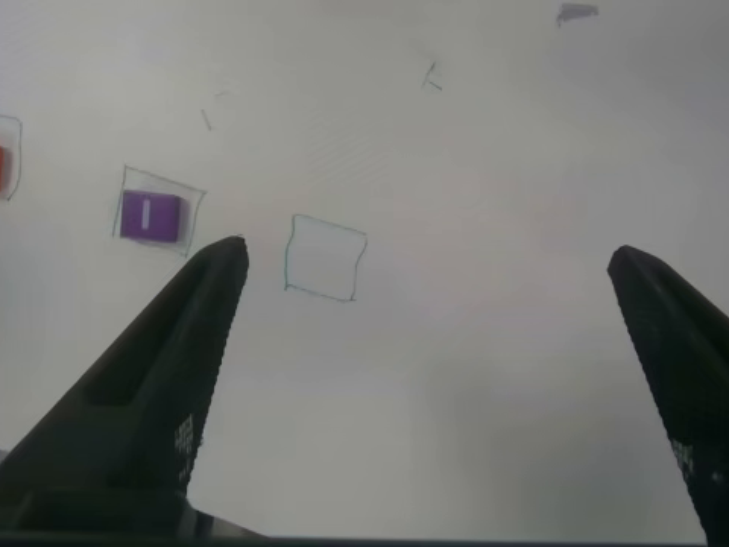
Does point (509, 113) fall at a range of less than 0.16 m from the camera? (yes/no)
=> No.
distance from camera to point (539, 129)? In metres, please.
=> Around 0.326 m.
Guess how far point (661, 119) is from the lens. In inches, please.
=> It's 12.9 in away.
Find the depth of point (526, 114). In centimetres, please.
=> About 32.5 cm from the camera.
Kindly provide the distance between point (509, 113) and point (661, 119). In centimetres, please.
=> Somewhere around 10.7 cm.
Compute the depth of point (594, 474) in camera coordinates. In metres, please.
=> I'd say 0.345 m.
